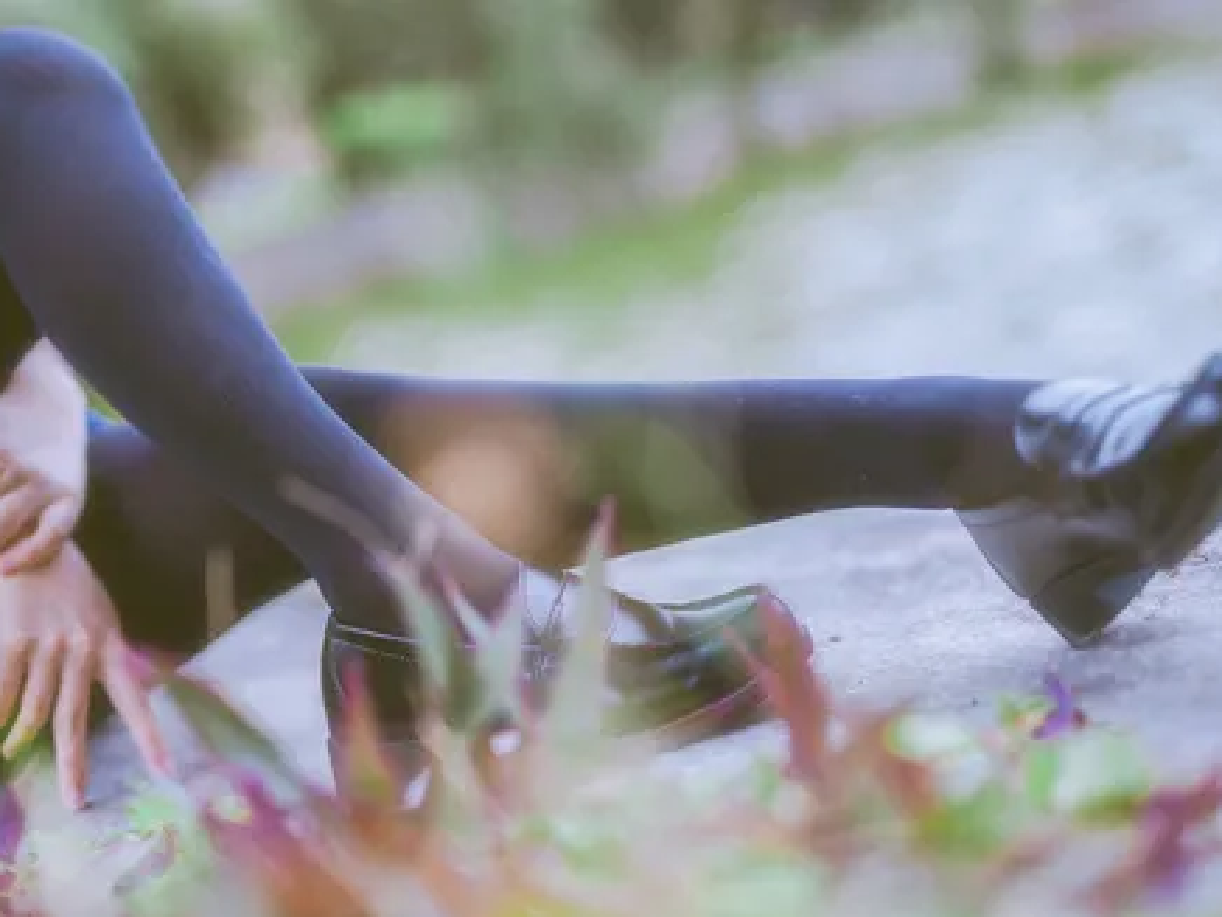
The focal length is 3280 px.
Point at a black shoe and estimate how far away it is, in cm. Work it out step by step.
Location: (646, 666)
Opposite edges: (326, 688), (808, 643)
Size in pixels = √((808 - 326)² + (688 - 643)²) = 484 px
Physical size ≈ 24.4 cm
Distance = focal length × physical size / size in pixels = 3280 × 24.4 / 484 = 165.4 cm
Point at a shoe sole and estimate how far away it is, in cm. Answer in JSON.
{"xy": [1192, 514], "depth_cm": 161.7}
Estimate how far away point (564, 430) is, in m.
1.807
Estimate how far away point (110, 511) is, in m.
1.789
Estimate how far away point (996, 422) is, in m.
1.727
